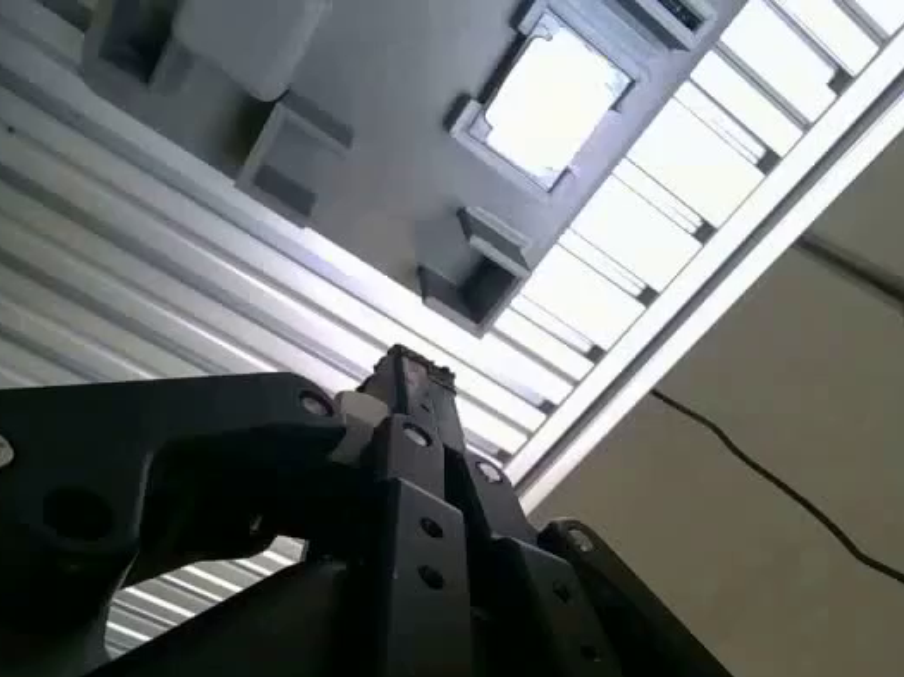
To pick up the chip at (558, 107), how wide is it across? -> ~43 mm
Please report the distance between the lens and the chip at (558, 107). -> ~281 mm
